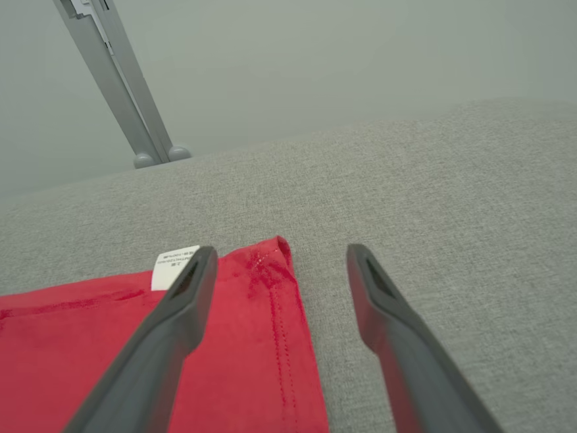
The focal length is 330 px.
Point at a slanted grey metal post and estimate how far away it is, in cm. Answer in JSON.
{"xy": [110, 66], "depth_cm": 50.6}
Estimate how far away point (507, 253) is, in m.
0.18
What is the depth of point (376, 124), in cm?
31.9
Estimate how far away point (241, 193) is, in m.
0.26
